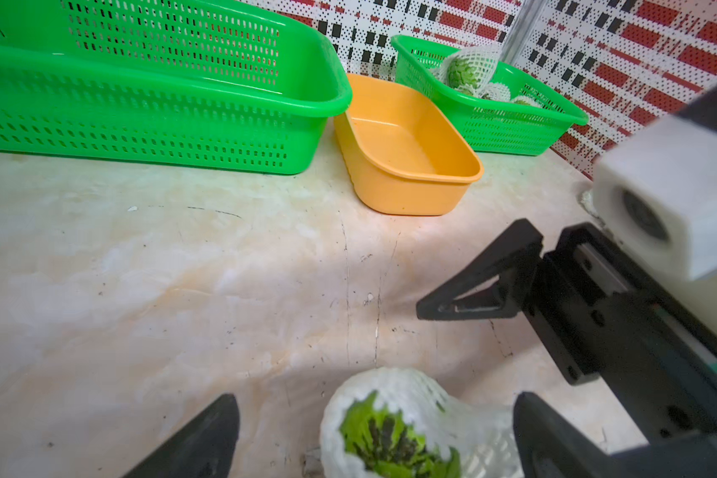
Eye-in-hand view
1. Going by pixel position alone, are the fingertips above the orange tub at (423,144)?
No.
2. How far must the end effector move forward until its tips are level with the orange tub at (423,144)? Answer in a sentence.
Looking down the gripper's axis, the fingertips are behind the orange tub at (423,144) by 42.0 centimeters.
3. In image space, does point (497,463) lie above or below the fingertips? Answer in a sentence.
Point (497,463) appears below the fingertips in the photo.
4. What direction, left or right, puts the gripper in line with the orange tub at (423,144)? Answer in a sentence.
Aligning the TCP with the orange tub at (423,144) requires a shift to the right.
